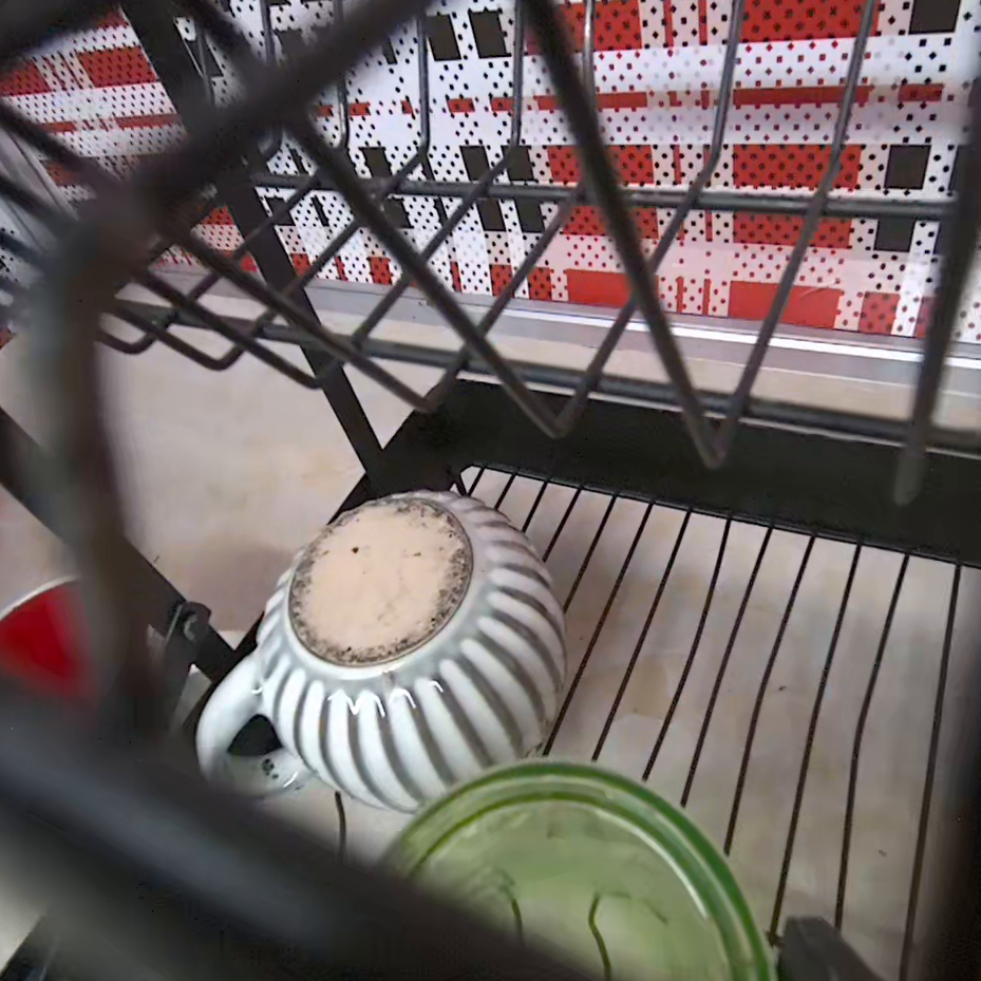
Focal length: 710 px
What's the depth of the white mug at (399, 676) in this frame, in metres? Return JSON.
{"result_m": 0.206}

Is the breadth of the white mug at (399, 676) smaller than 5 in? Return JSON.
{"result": true}

